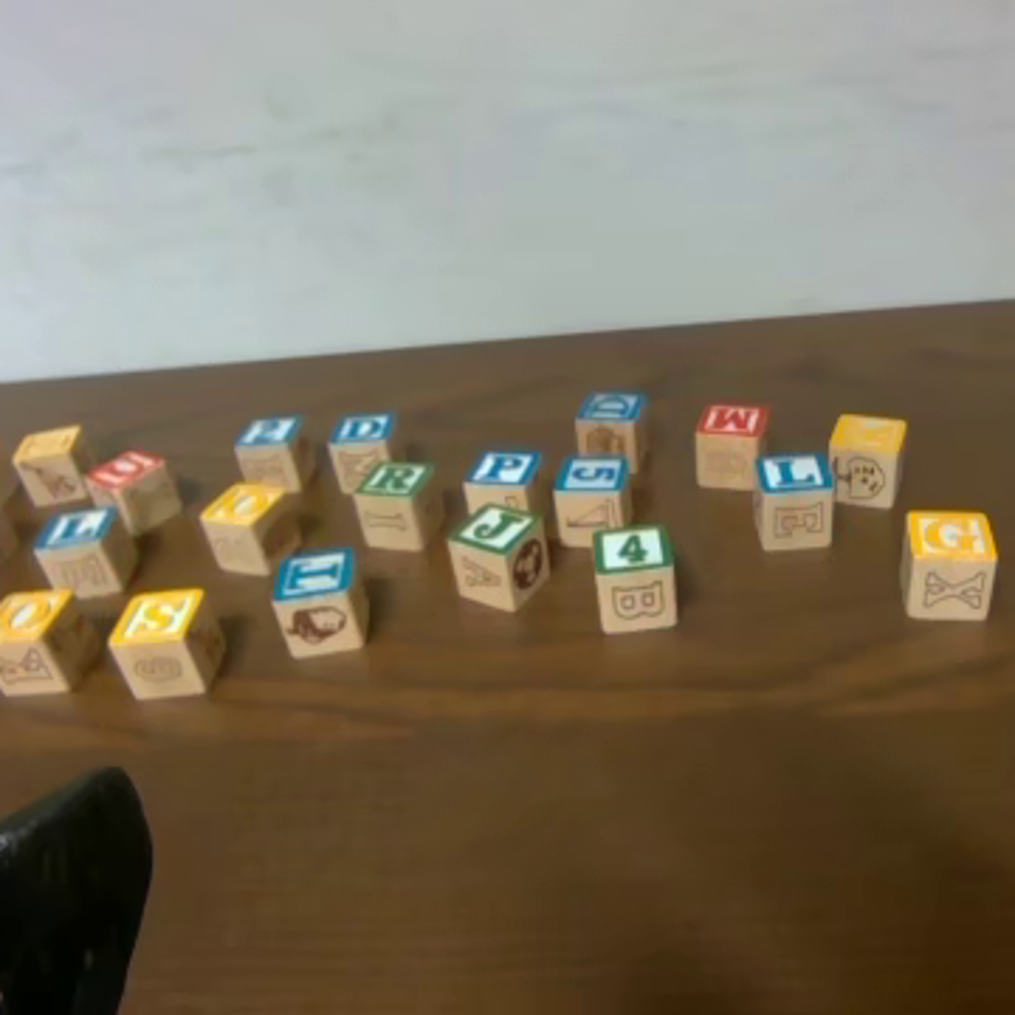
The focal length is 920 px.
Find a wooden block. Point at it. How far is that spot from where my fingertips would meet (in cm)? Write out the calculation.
Where the fingertips would meet: pixel (583, 838), depth ≈ 9.5 cm
Wooden block: pixel (948, 548), depth ≈ 34.1 cm
Ahead = object depth - fingertip depth = 34.1 - 9.5 = 24.6 cm
Right of the fingertips ≈ 13.6 cm
Down from the fingertips ≈ -1.8 cm
Straight-line distance = √(ahead² + right² + down²) = √(24.6² + 13.6² + (-1.8)²) = 28.2 cm
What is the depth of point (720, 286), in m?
0.60
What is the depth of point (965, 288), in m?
0.59
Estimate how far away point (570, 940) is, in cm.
25.9
